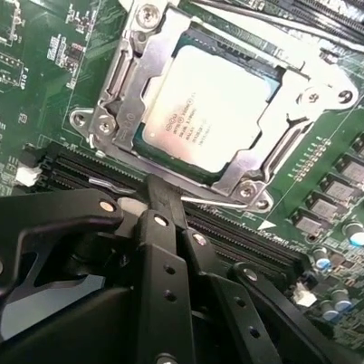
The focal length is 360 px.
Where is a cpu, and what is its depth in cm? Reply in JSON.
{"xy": [217, 109], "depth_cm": 14.4}
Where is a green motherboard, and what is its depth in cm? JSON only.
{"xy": [16, 100], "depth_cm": 16.5}
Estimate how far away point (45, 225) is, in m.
0.092
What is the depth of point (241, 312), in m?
0.092
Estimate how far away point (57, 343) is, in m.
0.069
